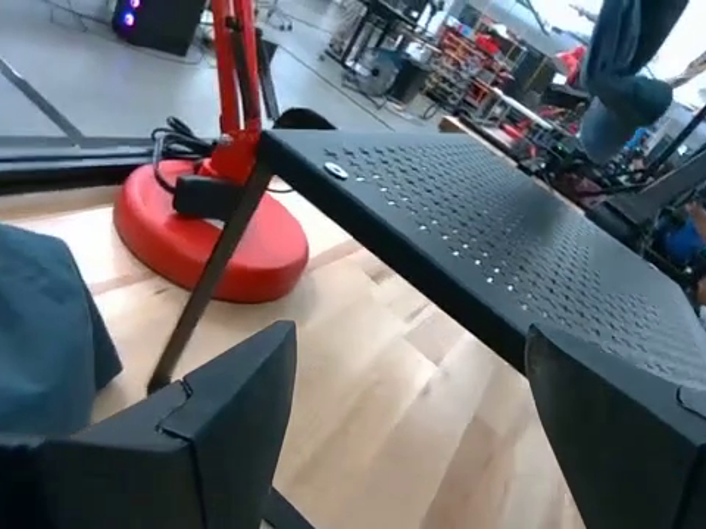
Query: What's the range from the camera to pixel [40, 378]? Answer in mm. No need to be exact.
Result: approximately 181 millimetres
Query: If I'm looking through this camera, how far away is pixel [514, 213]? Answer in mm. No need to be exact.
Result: approximately 266 millimetres
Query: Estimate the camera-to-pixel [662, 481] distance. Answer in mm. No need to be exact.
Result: approximately 63 millimetres
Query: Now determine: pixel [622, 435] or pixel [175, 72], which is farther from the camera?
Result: pixel [175, 72]
